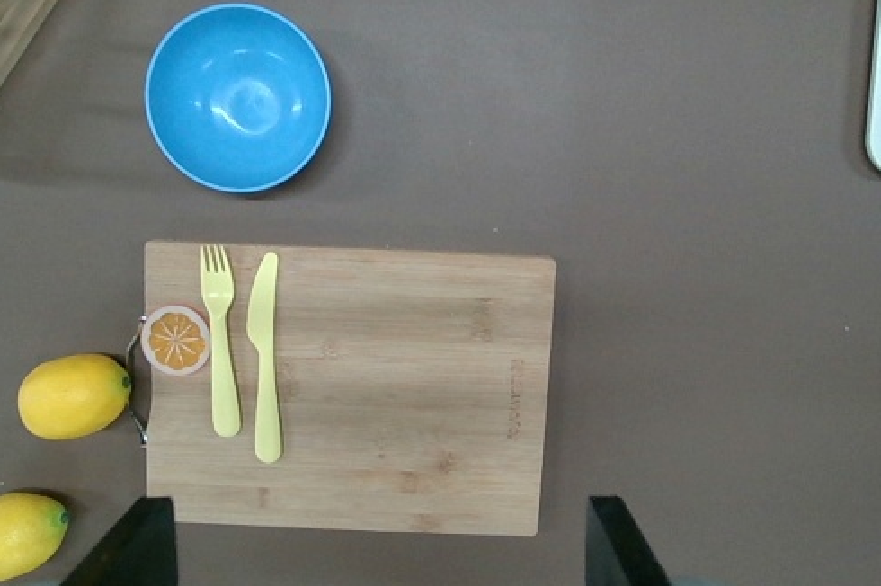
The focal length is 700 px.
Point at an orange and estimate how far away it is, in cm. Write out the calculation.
Position in the image: (175, 335)
Edge pixels: (175, 304), (175, 374)
Apparent size = 374 − 304 = 70 px
Real size ≈ 5.8 cm
Depth = focal length × real size / apparent size = 700 × 5.8 / 70 = 58.0 cm
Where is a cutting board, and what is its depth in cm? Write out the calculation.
Position in the image: (410, 353)
Edge pixels: (153, 379), (546, 398)
Apparent size = √((546 − 153)² + (398 − 379)²) = 393 px
Real size ≈ 32.3 cm
Depth = focal length × real size / apparent size = 700 × 32.3 / 393 = 57.5 cm
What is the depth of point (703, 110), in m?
0.56
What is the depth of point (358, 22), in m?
0.55
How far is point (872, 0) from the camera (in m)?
0.55
